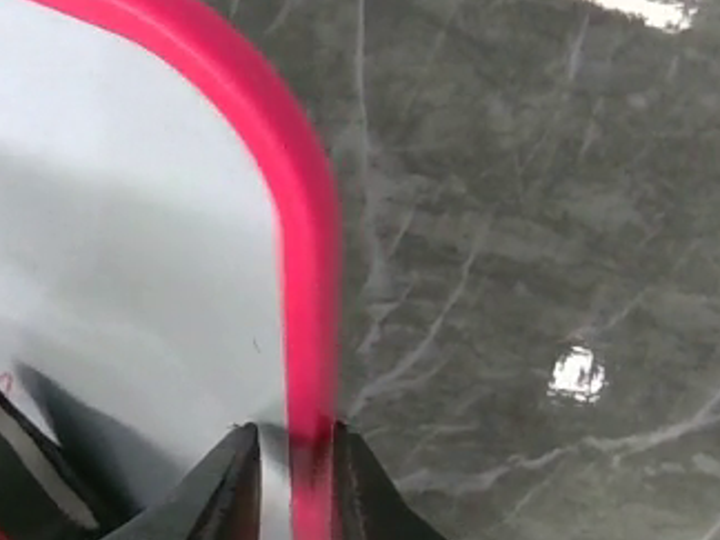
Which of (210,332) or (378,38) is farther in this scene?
(378,38)

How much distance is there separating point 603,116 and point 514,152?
0.085 feet

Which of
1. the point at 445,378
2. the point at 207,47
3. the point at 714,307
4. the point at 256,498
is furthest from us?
the point at 445,378

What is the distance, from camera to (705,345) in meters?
0.234

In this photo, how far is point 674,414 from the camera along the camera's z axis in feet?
0.791

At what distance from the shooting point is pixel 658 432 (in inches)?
9.61

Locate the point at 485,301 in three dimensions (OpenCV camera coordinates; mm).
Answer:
(37, 10, 262)

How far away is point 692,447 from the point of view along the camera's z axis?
240 millimetres

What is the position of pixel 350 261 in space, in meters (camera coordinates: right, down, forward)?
(-0.003, -0.002, 0.282)

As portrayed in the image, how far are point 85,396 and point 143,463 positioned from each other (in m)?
0.018

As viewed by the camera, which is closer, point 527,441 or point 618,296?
point 618,296

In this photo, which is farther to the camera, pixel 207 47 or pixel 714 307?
pixel 714 307

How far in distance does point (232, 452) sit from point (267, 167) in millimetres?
43

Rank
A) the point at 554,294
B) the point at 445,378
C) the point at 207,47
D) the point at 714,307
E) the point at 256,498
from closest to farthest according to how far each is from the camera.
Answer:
the point at 207,47
the point at 256,498
the point at 714,307
the point at 554,294
the point at 445,378

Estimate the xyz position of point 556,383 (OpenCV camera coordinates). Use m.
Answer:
(0.057, 0.033, 0.256)

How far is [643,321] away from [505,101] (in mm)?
71

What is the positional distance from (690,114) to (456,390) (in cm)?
10.4

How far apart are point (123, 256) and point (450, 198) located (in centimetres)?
14.2

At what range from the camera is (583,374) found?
25.1cm

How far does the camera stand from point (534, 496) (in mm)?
267

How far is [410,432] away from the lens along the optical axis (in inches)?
11.17

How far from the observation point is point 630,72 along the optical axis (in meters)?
0.230

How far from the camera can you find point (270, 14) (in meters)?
0.278
